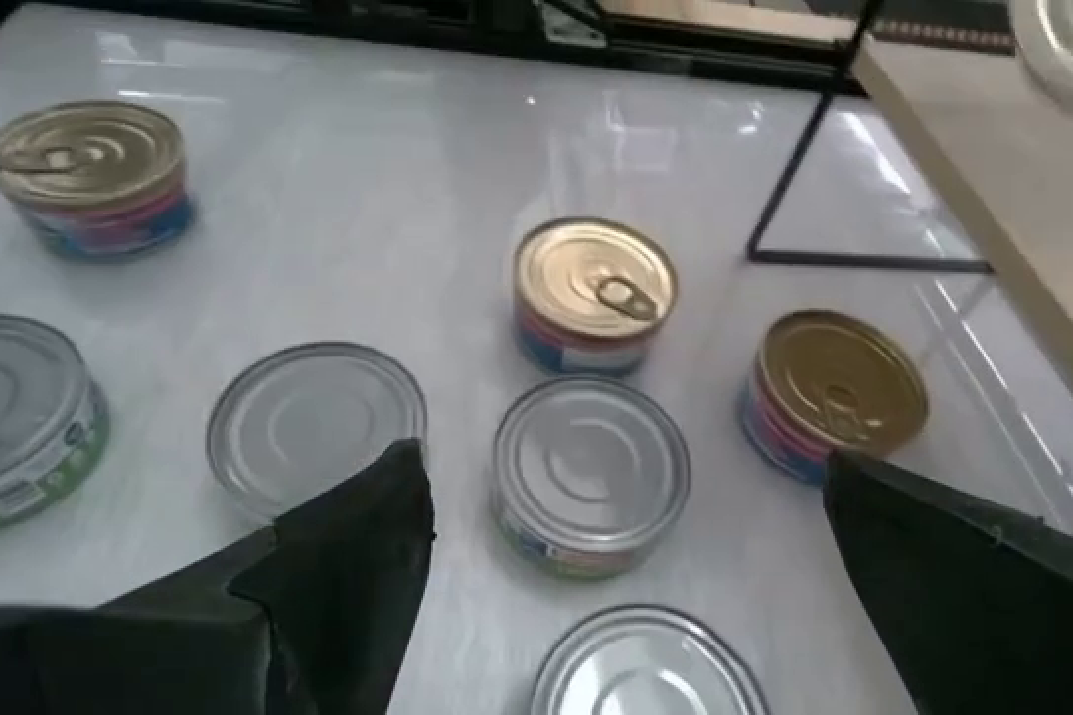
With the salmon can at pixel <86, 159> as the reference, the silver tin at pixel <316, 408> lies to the right in the picture.
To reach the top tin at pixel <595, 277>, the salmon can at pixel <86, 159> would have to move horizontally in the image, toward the right.
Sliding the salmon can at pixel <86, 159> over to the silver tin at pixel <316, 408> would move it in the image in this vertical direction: down.
